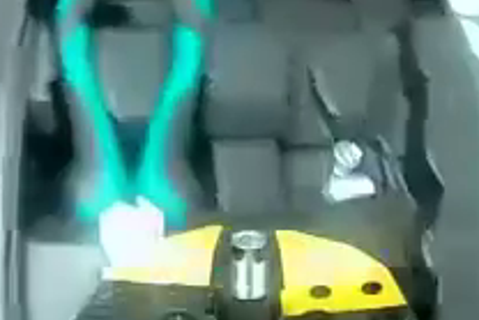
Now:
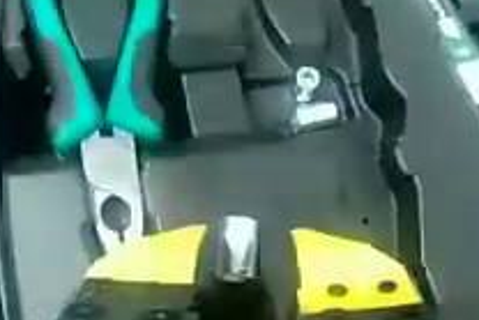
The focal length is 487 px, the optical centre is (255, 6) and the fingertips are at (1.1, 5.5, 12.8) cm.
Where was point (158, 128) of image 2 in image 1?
[186, 203]
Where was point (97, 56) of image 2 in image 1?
[130, 114]
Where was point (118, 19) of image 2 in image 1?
[155, 74]
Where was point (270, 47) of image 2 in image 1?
[313, 110]
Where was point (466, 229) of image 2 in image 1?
out of view
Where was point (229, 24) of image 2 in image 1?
[271, 87]
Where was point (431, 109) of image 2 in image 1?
[467, 192]
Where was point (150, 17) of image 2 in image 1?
[189, 76]
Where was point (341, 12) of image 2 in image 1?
[396, 73]
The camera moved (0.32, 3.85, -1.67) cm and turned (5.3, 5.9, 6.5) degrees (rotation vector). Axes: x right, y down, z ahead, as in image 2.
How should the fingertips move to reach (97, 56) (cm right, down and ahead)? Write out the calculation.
Same point in image 1: (130, 114)
Lens distortion: small
Corrected for the turn = (130, 114) rotated by (-5.3, -5.9, -6.5) degrees = (87, 184)
Shift in y = 184 − 56 = 128 px
Pixels from centre = 184 − 6 = 178 px
Depth = (focal length × move down − pixels from centre × move ahead) / shift = (487 × 3.85 − 178 × (-1.67)) / 128 = (1874.95 − (-297.26)) / 128 = 2172.21 / 128 = 17.0 cm
Right of the camera ≈ -5.7 cm
Down from the camera ≈ 1.8 cm
From the fingertips = (right, down, depth) − fingertips = (-5.7, 1.8, 17.0) − (1.1, 5.5, 12.8) = (-6.8, -3.7, 4.2) cm
Between the fingers? no
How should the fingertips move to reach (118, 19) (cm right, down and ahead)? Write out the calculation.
Same point in image 1: (155, 74)
Lens distortion: small
Corrected for the turn = (155, 74) rotated by (-5.3, -5.9, -6.5) degrees = (111, 137)
Shift in y = 137 − 19 = 118 px
Pixels from centre = 137 − 6 = 131 px
Depth = (focal length × move down − pixels from centre × move ahead) / shift = (487 × 3.85 − 131 × (-1.67)) / 118 = (1874.95 − (-218.77)) / 118 = 2093.72 / 118 = 17.7 cm
Right of the camera = (x − centre x) × depth / focal length = (118 − 255) × 17.7 / 487 = -5.0 cm
Down from the camera = (y − centre y) × depth / focal length = (19 − 6) × 17.7 / 487 = 0.5 cm
From the fingertips = (right, down, depth) − fingertips = (-5.0, 0.5, 17.7) − (1.1, 5.5, 12.8) = (-6.1, -5.0, 4.9) cm
Between the fingers? no
